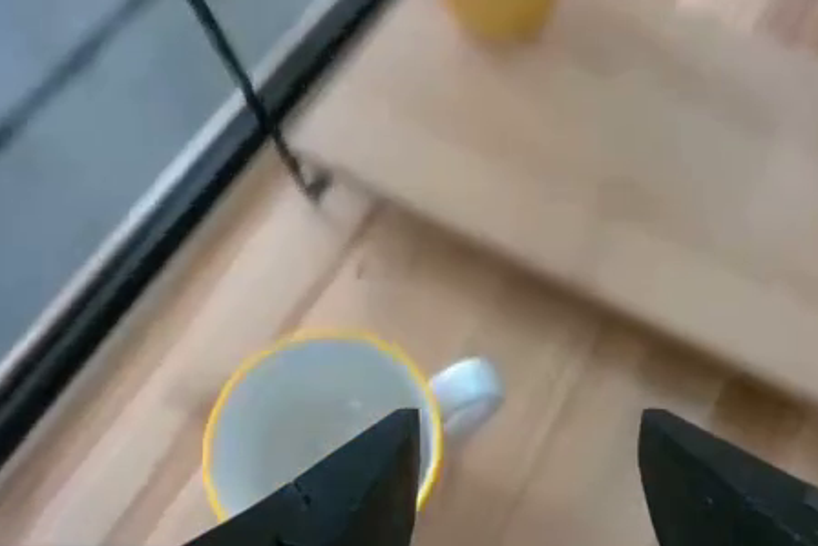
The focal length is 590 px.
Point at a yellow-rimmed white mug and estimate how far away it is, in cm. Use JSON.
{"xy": [324, 384], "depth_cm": 21.9}
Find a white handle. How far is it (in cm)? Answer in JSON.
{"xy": [466, 386], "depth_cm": 22.6}
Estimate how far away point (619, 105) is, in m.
0.33
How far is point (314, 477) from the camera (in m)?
0.08
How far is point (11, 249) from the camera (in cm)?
139.4
